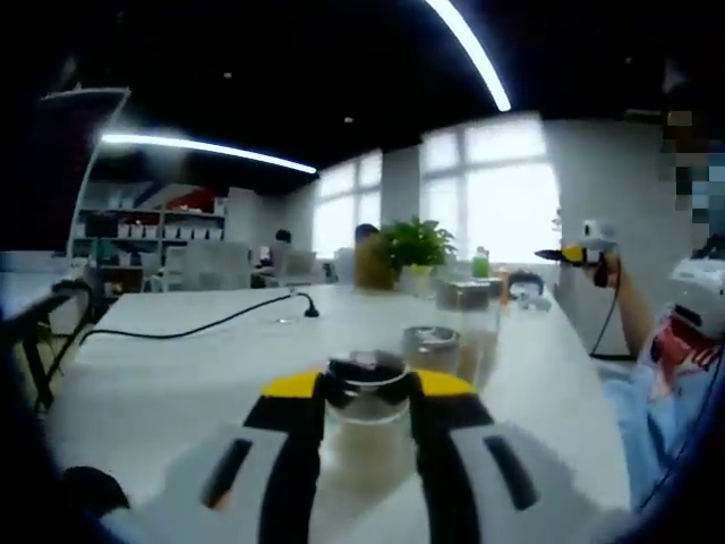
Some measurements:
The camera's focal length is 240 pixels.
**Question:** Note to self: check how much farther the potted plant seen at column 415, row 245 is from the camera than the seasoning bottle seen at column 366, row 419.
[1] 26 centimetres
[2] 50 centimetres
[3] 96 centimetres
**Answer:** [3]

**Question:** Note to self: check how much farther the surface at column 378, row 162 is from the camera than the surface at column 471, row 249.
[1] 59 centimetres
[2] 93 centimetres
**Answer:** [2]

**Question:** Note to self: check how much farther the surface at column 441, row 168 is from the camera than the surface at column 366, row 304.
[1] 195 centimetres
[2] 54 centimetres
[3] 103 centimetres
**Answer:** [1]

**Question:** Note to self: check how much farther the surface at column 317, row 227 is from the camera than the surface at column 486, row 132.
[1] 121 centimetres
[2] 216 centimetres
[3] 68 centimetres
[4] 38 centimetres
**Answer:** [2]

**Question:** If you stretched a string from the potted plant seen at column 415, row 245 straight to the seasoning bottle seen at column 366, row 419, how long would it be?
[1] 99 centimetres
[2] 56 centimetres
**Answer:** [1]

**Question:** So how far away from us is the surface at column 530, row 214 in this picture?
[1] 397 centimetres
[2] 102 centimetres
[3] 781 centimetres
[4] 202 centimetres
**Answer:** [4]

